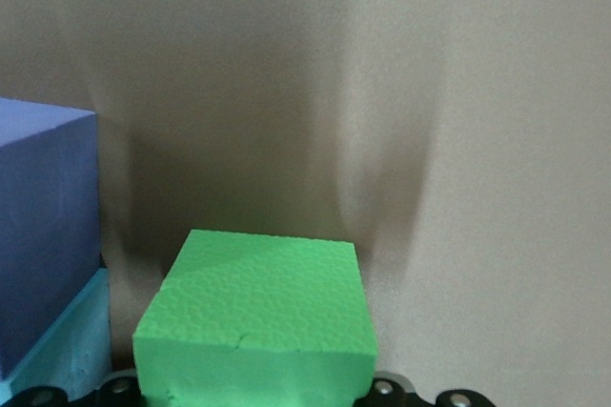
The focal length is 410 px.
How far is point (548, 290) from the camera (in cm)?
16.0
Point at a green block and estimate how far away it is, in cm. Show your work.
Location: (256, 347)
Edges: (134, 343), (375, 343)
Size in the image = 375 − 134 = 241 px
True size ≈ 5.9 cm
Distance from the camera = focal length × true size ÷ size in the image = 410 × 5.9 ÷ 241 = 10.0 cm
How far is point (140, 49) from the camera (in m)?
0.128
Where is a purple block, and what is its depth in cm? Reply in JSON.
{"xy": [24, 236], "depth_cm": 10.4}
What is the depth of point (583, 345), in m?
0.169
